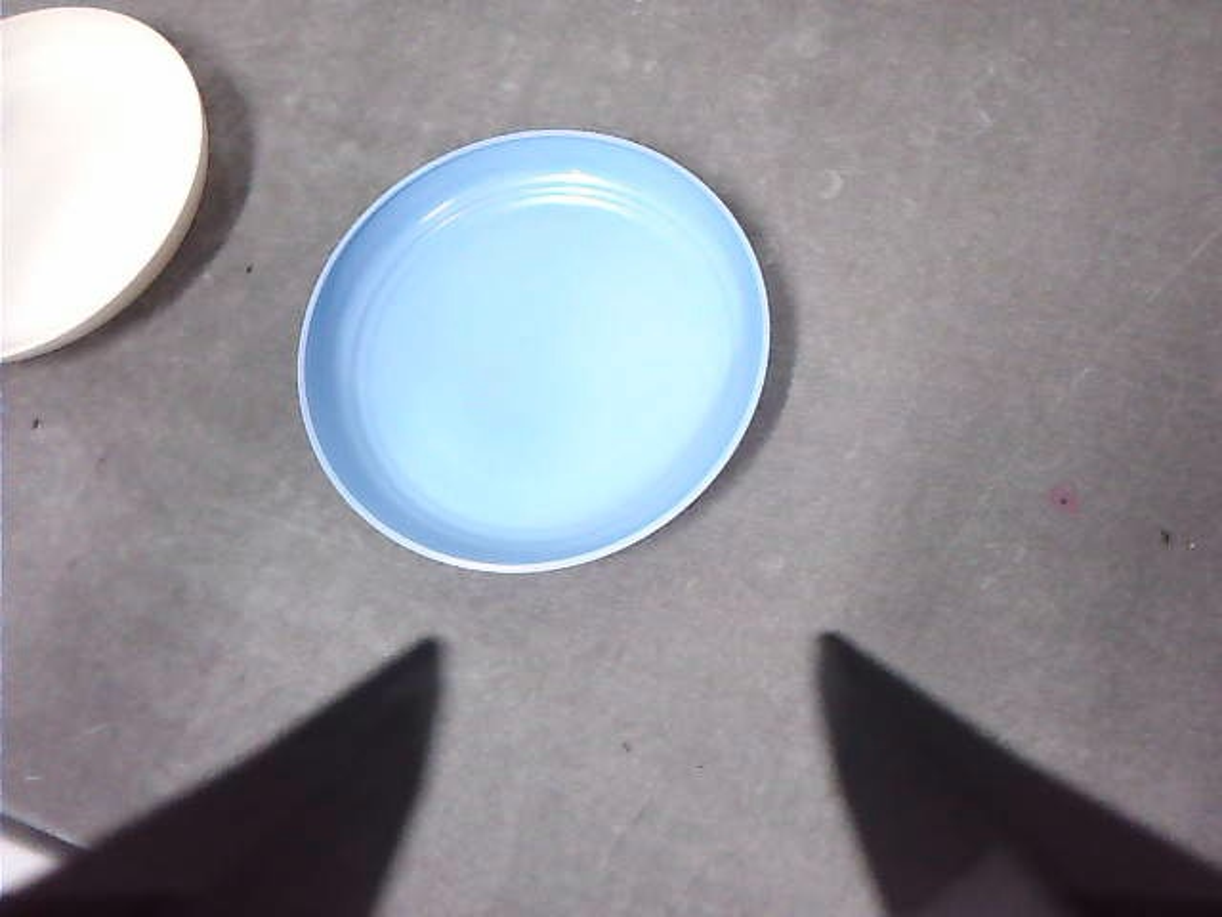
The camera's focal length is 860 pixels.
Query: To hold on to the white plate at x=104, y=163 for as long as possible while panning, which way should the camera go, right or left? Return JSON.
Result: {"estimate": "left"}
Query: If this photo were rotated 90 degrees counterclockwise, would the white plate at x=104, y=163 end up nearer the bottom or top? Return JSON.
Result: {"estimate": "bottom"}
